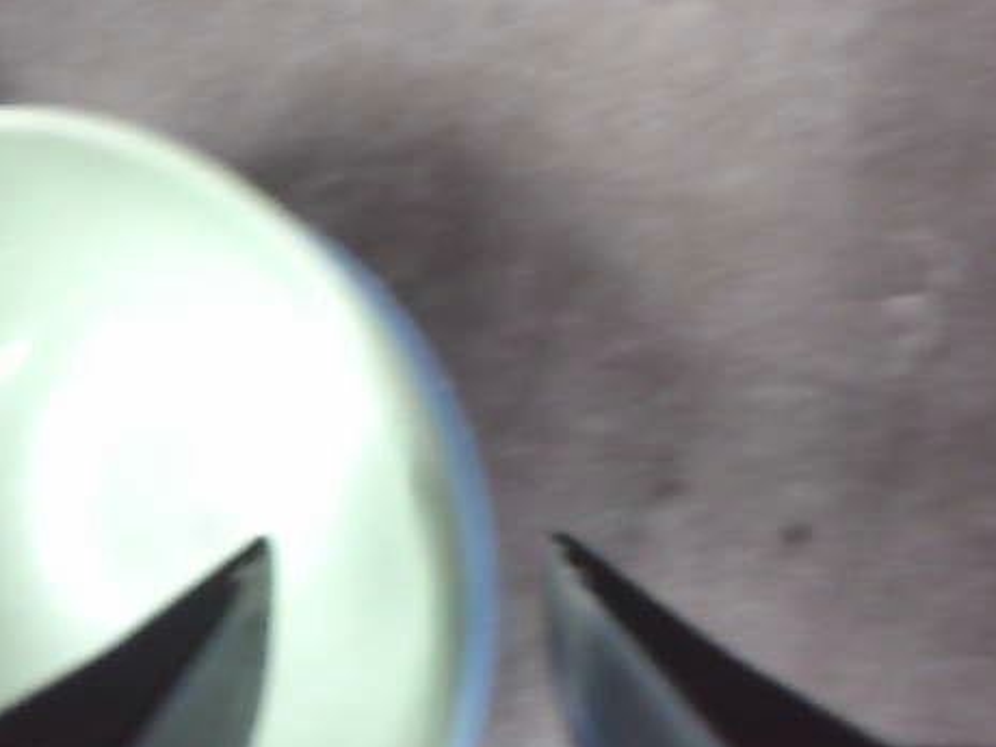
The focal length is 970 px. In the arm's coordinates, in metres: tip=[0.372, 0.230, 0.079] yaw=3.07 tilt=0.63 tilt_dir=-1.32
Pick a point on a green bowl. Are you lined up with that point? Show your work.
Green bowl: at (29, 505)
Where the gripper would land, going straight down: (430, 562)
Gap right in the image ~ -0.091 m
Gap up in the image ~ 0.013 m
Image right, in the arm's axes = (cos(yaw), sin(yaw)) = (cos(3.07), sin(3.07)) = (-0.997, 0.072)
Image up, in the arm's axes = (-sin(yaw), cos(yaw)) = (-0.072, -0.997)
Move = gap right * image right + gap up * image up = -0.091 * (-0.997, 0.072) + 0.013 * (-0.072, -0.997) = (0.090, -0.020) m
New position = tip + move = (0.372, 0.230) + (0.090, -0.020) = (0.462, 0.210) m
Length of the move = sqrt(0.090**2 + (-0.020)**2) = 0.092 m
Lined up (within 0.02 m)? 0.092 >= 0.02, so no
